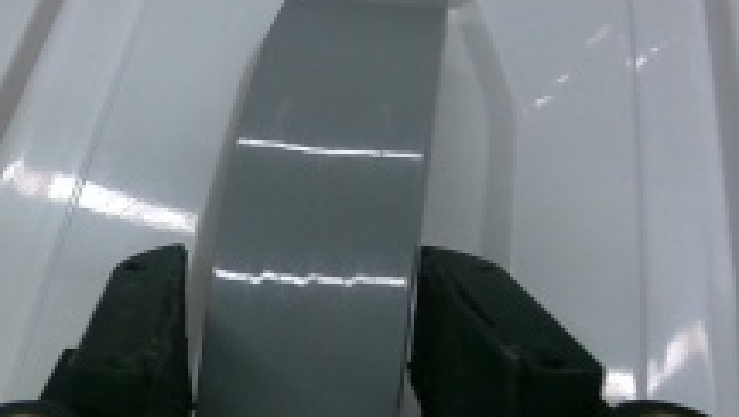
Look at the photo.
<question>How much extra depth does the lid at (32, 135) have over point (456, 340)?
A: 0.028 m
B: 0.056 m
C: 0.113 m
D: 0.230 m</question>
<answer>B</answer>
<question>For this image, determine the depth of the arched grey handle at (336, 155).
A: 0.054 m
B: 0.031 m
C: 0.158 m
D: 0.092 m</question>
<answer>D</answer>
<question>How far does point (662, 145) lie from the point of view of this shot?
A: 0.166 m
B: 0.260 m
C: 0.105 m
D: 0.408 m</question>
<answer>A</answer>
<question>What's the range from the camera to point (443, 346)?
A: 0.132 m
B: 0.089 m</question>
<answer>B</answer>
<question>camera to point (63, 268) distance pls
A: 0.082 m
B: 0.130 m</question>
<answer>B</answer>
<question>What's the depth of point (709, 111) in this frame?
A: 0.067 m
B: 0.276 m
C: 0.107 m
D: 0.172 m</question>
<answer>D</answer>
